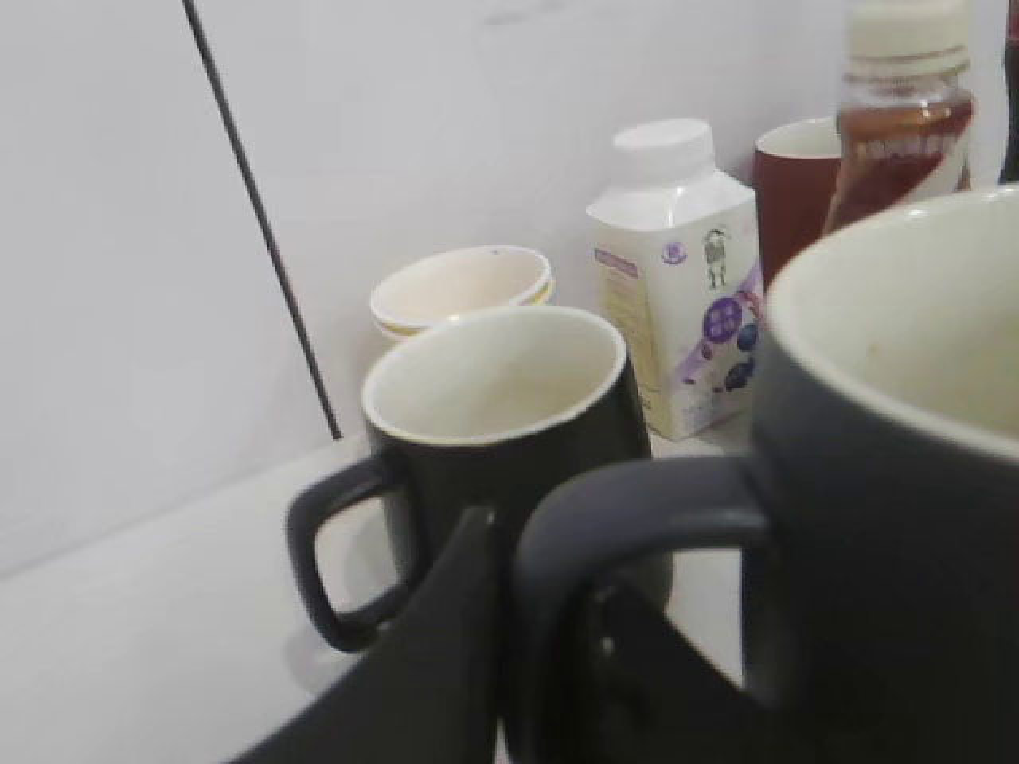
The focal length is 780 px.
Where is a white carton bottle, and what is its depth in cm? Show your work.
Position in the image: (674, 223)
Opposite edges: (659, 123), (703, 427)
Size in pixels = sqrt((703 - 659)**2 + (427 - 123)**2) = 307 px
Actual size ~ 12.7 cm
Depth = focal length * actual size / size in pixels = 780 * 12.7 / 307 = 32.3 cm
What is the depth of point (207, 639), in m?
0.277
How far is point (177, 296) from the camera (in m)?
0.327
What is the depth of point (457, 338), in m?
0.267
